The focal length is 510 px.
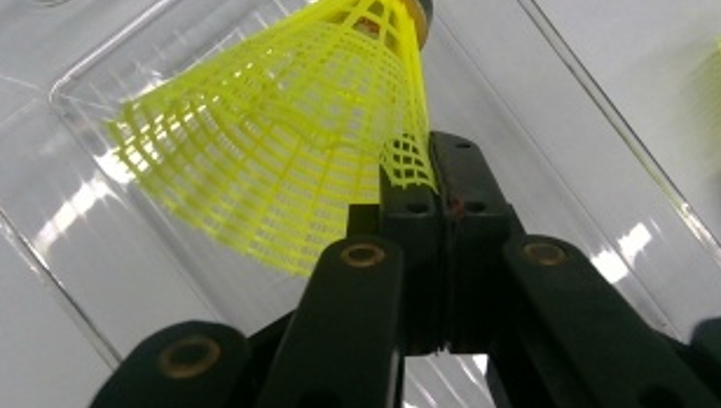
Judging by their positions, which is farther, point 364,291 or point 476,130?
point 476,130

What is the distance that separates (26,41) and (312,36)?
180 mm

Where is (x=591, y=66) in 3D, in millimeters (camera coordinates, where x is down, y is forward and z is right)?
(-59, 211, 99)

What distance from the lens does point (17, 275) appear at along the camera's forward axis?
8.85 inches

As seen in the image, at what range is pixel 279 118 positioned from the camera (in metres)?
0.109

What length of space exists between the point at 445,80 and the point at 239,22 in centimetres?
9.0

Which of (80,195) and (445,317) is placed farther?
(80,195)

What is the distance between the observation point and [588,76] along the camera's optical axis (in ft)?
0.692

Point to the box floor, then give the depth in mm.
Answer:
(253,289), 219 mm

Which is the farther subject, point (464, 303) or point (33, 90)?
point (33, 90)

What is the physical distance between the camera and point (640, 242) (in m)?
0.210

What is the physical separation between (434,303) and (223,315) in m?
0.155

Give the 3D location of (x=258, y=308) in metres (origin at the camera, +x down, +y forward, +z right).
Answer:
(0.044, 0.219, -0.043)

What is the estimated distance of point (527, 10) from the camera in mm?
212

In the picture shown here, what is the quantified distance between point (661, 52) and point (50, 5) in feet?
0.855

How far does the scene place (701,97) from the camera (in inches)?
8.20

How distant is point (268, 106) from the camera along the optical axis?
10.8 centimetres

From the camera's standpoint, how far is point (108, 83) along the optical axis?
22.2 cm
